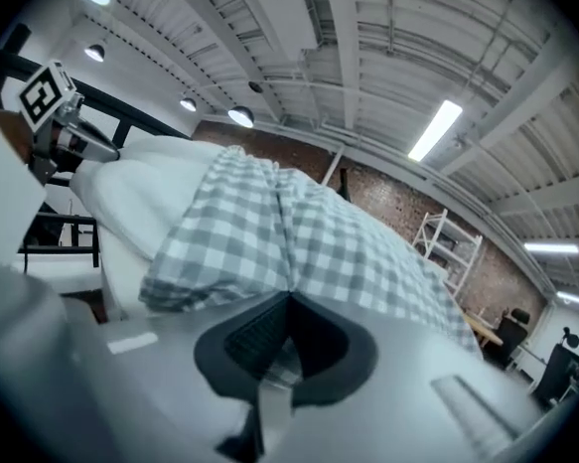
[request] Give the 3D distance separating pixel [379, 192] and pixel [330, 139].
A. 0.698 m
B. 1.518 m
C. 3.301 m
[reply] B
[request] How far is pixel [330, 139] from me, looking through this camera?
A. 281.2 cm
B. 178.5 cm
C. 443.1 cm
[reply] A
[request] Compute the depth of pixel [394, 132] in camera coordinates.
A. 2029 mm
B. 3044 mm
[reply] A
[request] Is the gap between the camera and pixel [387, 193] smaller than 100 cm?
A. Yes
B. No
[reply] B
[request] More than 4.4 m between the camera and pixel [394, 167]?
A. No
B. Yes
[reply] A
